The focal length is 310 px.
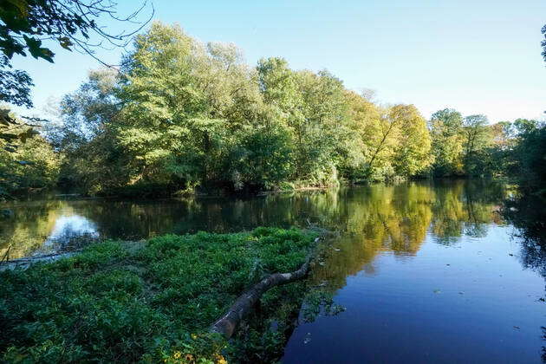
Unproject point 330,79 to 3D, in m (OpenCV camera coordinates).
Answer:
(8.68, -15.46, 46.66)

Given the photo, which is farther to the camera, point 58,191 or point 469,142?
point 469,142

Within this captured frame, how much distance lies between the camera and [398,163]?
65625 millimetres

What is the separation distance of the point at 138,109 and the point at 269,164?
52.1 ft

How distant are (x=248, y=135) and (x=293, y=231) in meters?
24.0

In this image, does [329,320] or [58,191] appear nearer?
[329,320]

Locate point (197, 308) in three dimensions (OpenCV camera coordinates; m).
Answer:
(-1.62, 2.69, 6.61)

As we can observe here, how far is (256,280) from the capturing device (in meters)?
7.56

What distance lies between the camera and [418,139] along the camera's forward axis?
6234cm

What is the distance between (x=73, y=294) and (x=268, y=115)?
3236 centimetres

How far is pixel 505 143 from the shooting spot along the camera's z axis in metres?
77.2

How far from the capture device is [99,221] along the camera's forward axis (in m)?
22.3

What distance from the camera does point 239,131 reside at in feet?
119

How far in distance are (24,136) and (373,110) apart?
193 feet

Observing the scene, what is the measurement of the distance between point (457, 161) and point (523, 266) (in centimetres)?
7174

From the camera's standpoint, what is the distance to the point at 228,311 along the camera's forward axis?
232 inches

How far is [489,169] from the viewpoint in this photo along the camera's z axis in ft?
236

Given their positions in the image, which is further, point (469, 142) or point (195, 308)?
point (469, 142)

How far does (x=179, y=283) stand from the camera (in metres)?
8.08

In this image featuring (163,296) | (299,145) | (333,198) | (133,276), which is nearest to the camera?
(163,296)

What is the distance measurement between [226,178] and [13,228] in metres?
20.6

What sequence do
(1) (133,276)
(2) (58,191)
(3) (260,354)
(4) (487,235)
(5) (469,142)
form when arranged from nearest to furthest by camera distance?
1. (3) (260,354)
2. (1) (133,276)
3. (4) (487,235)
4. (2) (58,191)
5. (5) (469,142)

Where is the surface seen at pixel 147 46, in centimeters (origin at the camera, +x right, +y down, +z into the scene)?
(-1373, -1487, 3397)
